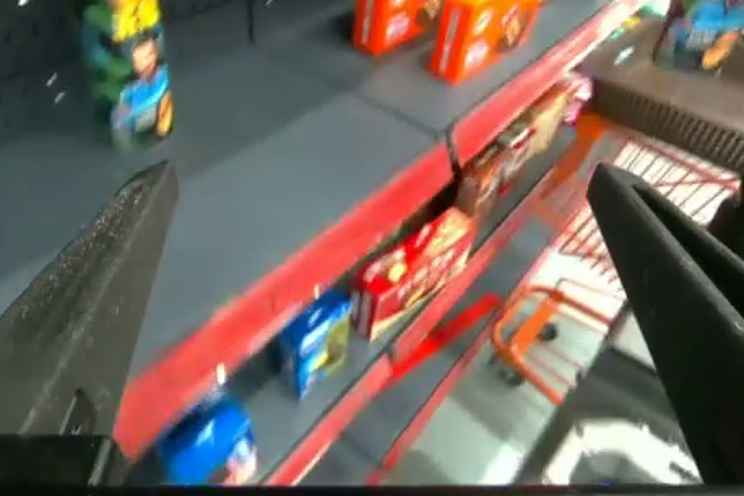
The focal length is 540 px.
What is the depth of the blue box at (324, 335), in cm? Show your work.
Physical size ≈ 11.4 cm
Edges: (283, 372), (350, 313)
Apparent size = √((350 − 283)² + (372 − 313)²) = 89 px
Depth = focal length × physical size / apparent size = 540 × 11.4 / 89 = 69.2 cm
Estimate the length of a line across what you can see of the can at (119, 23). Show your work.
Physical size ≈ 5.5 cm
Edges: (79, 30), (161, 17)
Apparent size = √((161 − 79)² + (30 − 17)²) = 83 px
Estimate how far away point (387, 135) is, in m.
0.502
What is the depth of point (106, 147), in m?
0.445
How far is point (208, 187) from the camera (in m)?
0.426
